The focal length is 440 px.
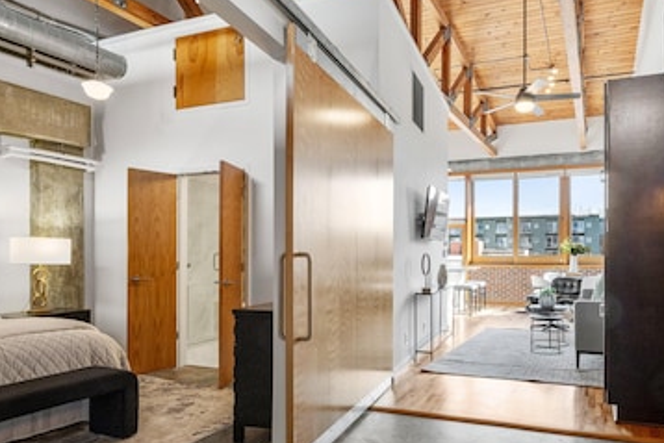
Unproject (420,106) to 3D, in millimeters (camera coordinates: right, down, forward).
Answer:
(1096, -1329, 5206)

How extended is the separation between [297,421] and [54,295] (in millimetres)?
4236

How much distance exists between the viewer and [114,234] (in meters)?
5.94

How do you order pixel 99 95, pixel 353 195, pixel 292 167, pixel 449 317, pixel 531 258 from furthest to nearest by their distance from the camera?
pixel 531 258 > pixel 449 317 > pixel 99 95 > pixel 353 195 > pixel 292 167

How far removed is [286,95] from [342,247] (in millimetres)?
1057

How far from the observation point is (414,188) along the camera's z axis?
5.01 m

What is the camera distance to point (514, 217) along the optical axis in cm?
937

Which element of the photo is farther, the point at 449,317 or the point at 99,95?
the point at 449,317

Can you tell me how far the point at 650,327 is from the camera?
255 cm

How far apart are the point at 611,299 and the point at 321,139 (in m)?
2.22

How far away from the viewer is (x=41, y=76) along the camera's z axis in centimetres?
583

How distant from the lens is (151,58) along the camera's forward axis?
227 inches

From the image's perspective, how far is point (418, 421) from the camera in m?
3.11

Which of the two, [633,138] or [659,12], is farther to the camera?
[659,12]

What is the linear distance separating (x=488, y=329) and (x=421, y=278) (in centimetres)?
210

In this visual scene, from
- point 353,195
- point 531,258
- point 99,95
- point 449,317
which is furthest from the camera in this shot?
point 531,258

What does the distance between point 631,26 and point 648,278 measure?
15.4 ft

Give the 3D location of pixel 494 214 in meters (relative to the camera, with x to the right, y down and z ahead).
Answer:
(3.79, -0.17, 9.65)

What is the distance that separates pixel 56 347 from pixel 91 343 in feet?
0.72

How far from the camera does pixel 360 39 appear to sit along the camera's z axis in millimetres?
4194

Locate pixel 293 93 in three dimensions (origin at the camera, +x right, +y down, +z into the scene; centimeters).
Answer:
(-15, -66, 250)

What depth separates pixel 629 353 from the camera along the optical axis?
2615 mm

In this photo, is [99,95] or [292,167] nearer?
[292,167]
